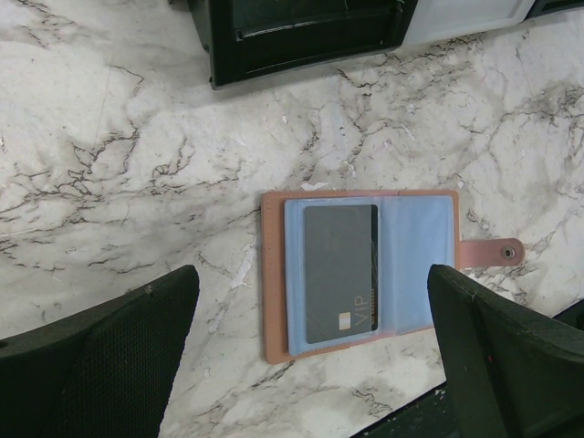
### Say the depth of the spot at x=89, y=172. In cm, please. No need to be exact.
20 centimetres

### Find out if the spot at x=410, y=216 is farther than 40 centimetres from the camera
no

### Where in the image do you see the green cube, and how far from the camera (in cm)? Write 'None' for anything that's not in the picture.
None

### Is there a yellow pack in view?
no

